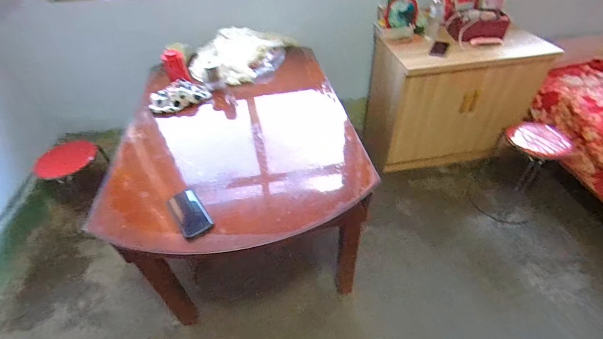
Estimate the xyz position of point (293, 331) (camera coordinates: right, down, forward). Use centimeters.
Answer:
(-3.5, 71.0, 135.3)

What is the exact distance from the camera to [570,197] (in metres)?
1.520

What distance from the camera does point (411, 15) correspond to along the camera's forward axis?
5.322 ft

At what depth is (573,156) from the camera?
4.721 ft

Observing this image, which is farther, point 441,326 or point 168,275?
point 441,326

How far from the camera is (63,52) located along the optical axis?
6.208ft

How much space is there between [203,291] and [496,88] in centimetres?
168.8

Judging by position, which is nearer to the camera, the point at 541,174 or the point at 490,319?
the point at 490,319

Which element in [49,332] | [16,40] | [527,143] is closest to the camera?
[49,332]

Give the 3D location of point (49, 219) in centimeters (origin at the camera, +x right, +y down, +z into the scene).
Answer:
(-144.4, 28.6, 177.1)

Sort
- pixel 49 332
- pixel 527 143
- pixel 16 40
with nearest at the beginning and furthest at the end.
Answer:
1. pixel 49 332
2. pixel 527 143
3. pixel 16 40

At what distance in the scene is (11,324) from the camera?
1.414 metres

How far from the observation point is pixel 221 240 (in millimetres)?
786

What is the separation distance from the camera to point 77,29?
192.1cm

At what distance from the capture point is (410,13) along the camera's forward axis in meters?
1.615

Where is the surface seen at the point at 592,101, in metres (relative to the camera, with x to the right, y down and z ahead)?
(1.428, -0.334, 1.515)

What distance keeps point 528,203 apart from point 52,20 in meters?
2.840

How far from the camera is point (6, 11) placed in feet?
5.285

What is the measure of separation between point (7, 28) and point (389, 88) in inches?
80.41

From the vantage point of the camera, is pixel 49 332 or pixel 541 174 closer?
pixel 49 332

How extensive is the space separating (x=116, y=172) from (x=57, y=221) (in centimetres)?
120.0

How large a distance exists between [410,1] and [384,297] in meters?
1.473

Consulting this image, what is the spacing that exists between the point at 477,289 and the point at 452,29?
1.247 metres
